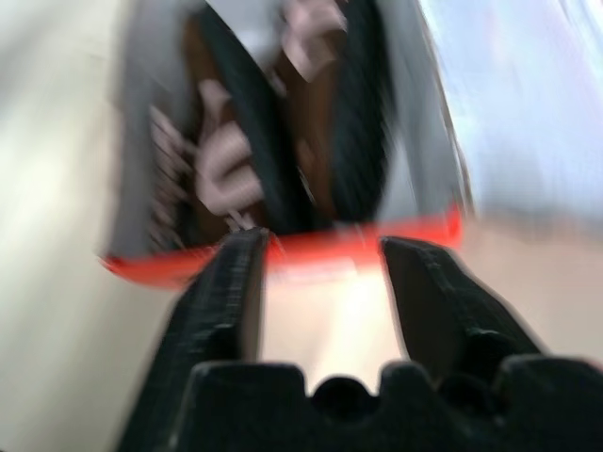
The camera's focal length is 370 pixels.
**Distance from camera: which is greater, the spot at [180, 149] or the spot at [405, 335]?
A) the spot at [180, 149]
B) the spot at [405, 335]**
A

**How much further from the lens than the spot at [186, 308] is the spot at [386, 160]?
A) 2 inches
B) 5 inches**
B

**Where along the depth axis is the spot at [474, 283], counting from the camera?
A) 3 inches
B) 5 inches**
A

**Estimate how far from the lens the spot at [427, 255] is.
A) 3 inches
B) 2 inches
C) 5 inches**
A

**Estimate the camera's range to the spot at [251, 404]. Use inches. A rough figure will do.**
2 inches

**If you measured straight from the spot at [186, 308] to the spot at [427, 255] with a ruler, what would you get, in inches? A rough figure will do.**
2 inches

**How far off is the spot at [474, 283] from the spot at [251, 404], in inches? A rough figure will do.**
2 inches

